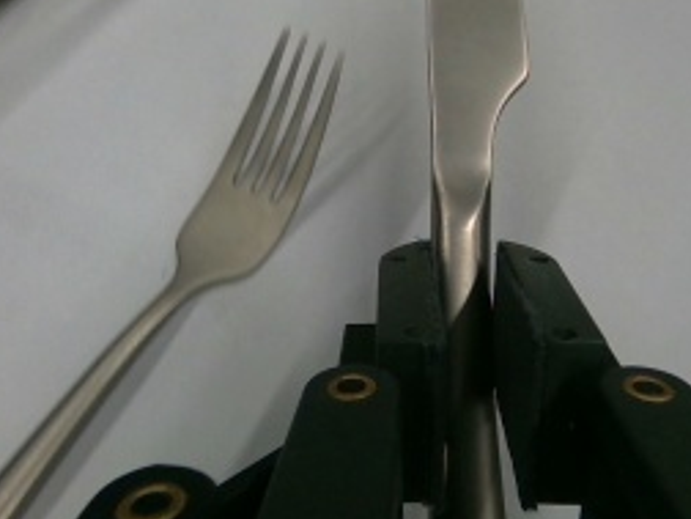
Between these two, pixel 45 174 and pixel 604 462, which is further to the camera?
pixel 45 174

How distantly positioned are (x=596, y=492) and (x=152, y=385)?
0.10m

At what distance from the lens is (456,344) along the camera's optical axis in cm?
9.3

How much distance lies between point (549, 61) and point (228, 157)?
0.10 metres

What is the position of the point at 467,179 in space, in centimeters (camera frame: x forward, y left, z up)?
(10.3, -2.2, 1.4)

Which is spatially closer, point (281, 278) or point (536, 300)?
point (536, 300)

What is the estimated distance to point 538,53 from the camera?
6.89 inches

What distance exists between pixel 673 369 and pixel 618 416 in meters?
0.08

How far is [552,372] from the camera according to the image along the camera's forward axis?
72 mm

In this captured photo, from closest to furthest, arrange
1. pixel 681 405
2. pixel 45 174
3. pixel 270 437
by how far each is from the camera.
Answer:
1. pixel 681 405
2. pixel 270 437
3. pixel 45 174

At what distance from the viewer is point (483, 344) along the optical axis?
0.308 feet

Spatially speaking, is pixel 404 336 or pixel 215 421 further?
pixel 215 421

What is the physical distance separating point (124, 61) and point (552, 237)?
132 mm

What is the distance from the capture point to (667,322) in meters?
0.13

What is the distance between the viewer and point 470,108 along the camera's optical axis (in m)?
0.11

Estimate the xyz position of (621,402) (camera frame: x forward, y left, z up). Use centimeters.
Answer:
(6.4, -3.1, -1.6)

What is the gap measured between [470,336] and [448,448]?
0.02 metres

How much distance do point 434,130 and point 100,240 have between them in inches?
3.51

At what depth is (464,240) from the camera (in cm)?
9.8

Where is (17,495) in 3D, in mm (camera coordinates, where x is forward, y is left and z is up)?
(123, 63, -46)

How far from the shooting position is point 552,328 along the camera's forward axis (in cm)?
7.5

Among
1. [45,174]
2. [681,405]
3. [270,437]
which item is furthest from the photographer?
[45,174]

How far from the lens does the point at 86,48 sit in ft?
0.60
